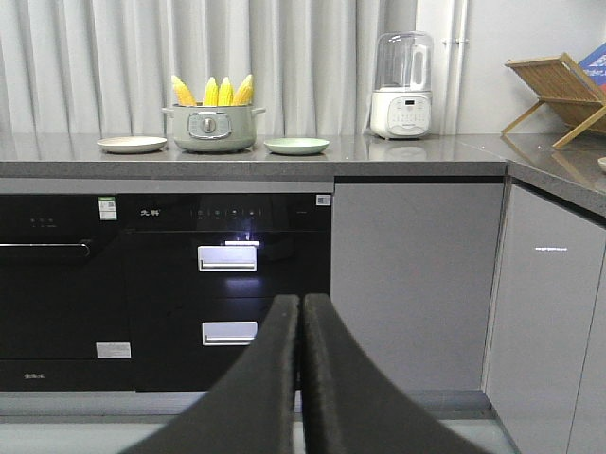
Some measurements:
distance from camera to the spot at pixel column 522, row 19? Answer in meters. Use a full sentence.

The distance from the camera to the spot at pixel column 522, row 19 is 1.74 m.

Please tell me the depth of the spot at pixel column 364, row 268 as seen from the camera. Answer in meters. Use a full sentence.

The spot at pixel column 364, row 268 is at a depth of 1.33 m.

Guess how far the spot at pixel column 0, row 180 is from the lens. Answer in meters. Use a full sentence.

The camera sees the spot at pixel column 0, row 180 at a depth of 1.25 m.

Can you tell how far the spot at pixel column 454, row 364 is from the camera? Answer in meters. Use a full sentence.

Seen from the camera, the spot at pixel column 454, row 364 lies at a depth of 1.43 m.

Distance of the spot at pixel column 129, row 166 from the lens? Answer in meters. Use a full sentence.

The spot at pixel column 129, row 166 has a depth from the camera of 1.24 m.

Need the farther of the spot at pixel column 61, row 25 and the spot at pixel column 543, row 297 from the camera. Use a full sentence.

Of the spot at pixel column 61, row 25 and the spot at pixel column 543, row 297, the one sitting further away is the spot at pixel column 61, row 25.

